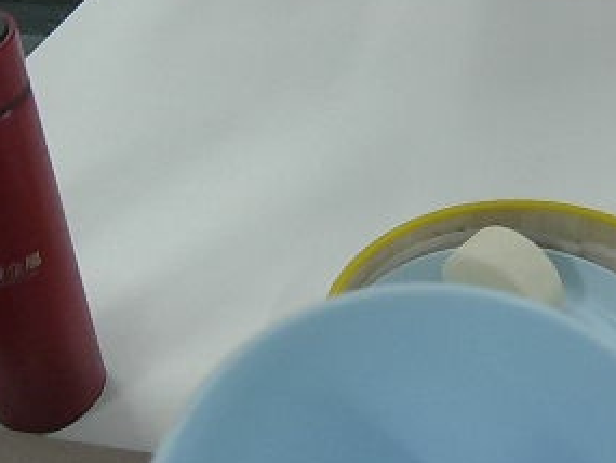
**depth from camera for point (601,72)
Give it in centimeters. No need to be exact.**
81

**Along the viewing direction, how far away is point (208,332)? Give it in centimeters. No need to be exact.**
61

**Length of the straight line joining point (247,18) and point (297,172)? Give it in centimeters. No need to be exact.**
26

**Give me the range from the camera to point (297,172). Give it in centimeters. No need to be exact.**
74

